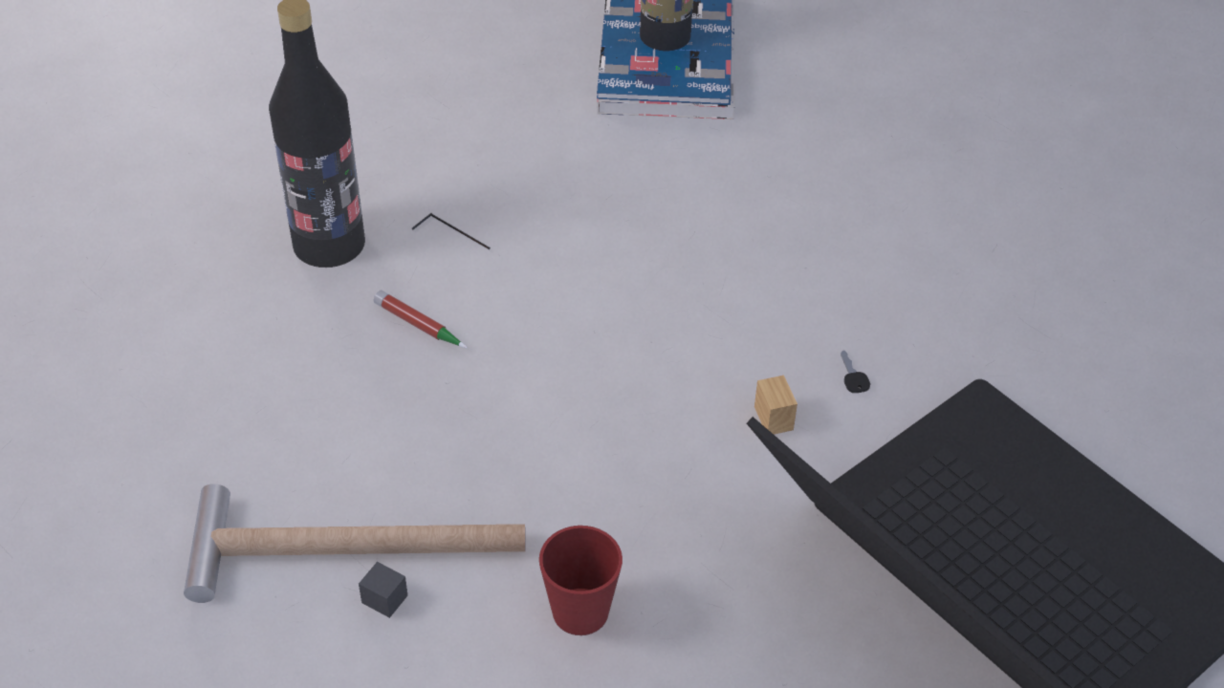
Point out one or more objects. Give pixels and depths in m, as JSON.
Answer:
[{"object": "block", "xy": [775, 404], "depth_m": 1.583}, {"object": "key", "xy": [854, 376], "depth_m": 1.655}]

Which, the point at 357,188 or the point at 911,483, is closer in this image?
the point at 911,483

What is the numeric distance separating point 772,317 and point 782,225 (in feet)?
0.452

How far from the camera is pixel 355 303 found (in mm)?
1717

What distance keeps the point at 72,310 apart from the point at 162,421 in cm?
18.6

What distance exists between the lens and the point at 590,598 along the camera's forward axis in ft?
4.586

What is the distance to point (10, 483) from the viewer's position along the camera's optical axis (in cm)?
155.5

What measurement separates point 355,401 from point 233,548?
0.678 ft

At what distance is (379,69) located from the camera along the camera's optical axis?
1.972 metres

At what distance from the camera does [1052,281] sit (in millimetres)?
1753

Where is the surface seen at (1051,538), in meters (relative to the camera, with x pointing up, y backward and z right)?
(-0.175, -1.517, 0.394)

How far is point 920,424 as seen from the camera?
160.4cm

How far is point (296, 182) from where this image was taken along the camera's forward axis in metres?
1.667

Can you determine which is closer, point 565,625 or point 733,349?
point 565,625

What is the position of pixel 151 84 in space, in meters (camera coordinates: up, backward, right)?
(0.299, -1.947, -0.530)

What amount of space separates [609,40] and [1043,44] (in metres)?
0.522

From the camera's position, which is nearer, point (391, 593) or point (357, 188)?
point (391, 593)

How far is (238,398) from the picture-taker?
1.628m
